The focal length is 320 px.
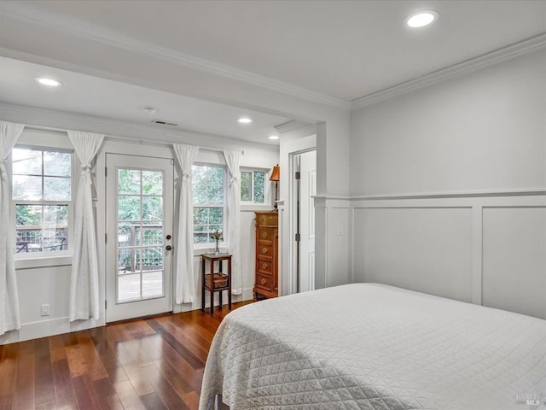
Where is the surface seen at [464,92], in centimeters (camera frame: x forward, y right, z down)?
(227, 136, -80)

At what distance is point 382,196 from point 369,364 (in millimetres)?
1765

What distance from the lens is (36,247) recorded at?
3.46 meters

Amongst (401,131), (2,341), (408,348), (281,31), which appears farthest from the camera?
(2,341)

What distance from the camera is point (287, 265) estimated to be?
3830 mm

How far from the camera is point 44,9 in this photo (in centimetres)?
164

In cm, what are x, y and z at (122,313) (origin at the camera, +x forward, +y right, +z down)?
(391, -184, 132)

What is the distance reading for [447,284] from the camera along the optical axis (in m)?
2.35

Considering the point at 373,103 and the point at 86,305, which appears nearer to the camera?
the point at 373,103

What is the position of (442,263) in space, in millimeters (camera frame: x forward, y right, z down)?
(2377, 1258, 434)

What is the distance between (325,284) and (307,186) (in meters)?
1.40

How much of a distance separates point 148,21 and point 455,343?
2.24 m

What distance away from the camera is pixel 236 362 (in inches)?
67.4

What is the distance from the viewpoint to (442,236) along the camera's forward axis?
2.38m

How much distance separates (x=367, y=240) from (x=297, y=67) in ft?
5.31

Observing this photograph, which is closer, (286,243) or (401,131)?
(401,131)

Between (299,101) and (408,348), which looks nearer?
(408,348)

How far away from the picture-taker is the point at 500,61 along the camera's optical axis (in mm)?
2076

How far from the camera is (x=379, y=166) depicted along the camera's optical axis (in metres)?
2.86

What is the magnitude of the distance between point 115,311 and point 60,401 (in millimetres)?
1651

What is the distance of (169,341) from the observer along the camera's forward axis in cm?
331

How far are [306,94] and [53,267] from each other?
126 inches

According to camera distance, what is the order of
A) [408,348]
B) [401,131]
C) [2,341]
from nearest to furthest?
[408,348] → [401,131] → [2,341]
